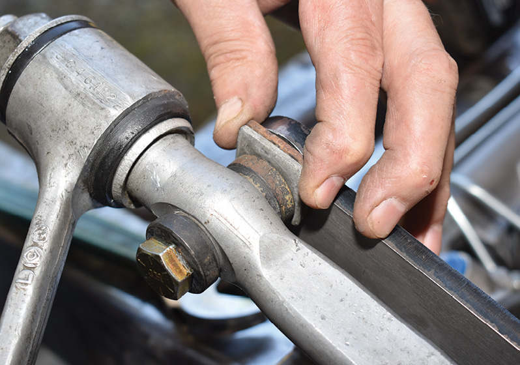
What's the z-distance of the bolt at (x=164, y=268) from the camera?
0.216 m.
